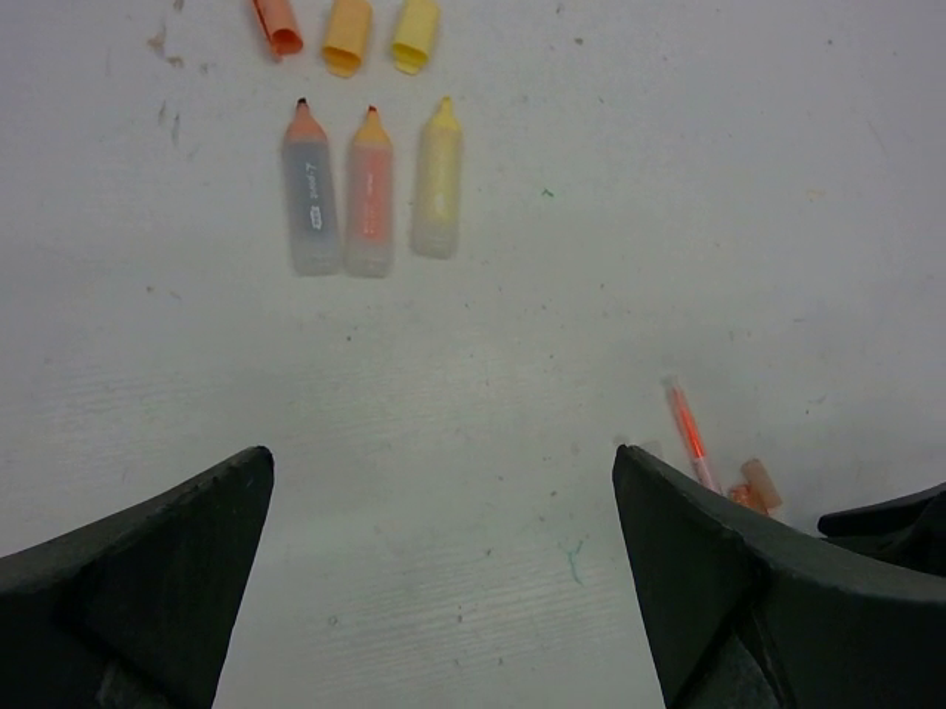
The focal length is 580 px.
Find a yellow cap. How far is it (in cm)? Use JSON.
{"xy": [416, 33], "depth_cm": 34.5}
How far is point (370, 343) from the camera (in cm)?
31.7
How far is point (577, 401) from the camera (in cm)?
34.7
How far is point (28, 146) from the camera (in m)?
0.285
